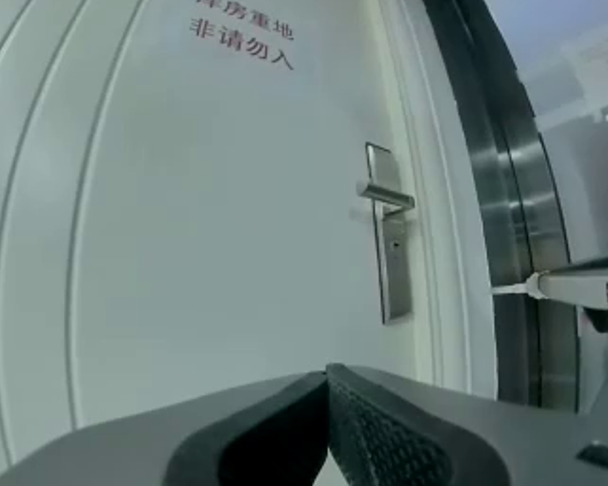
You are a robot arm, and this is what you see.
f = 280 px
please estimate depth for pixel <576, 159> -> Approx. 22.3 in
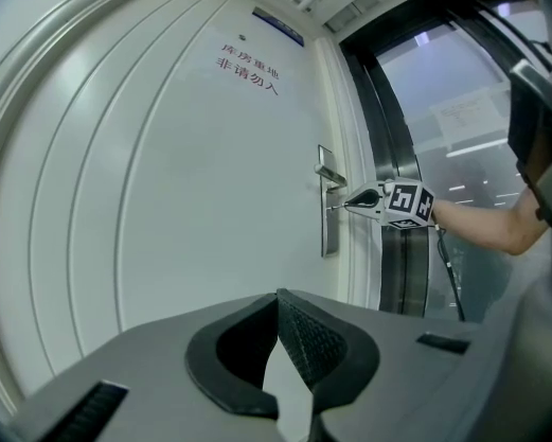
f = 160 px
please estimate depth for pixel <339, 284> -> Approx. 17.6 in
